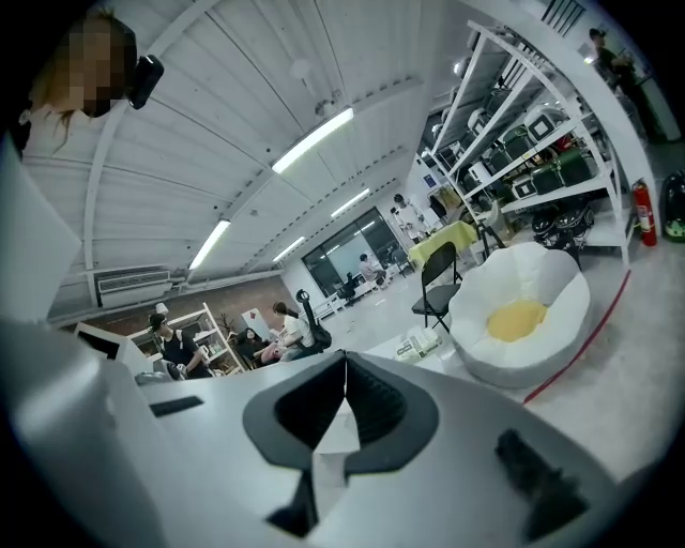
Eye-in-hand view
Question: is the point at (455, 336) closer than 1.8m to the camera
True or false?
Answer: True.

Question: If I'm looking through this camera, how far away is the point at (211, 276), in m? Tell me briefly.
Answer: The depth is 3.68m.

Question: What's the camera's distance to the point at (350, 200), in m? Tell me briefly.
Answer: About 3.98m.

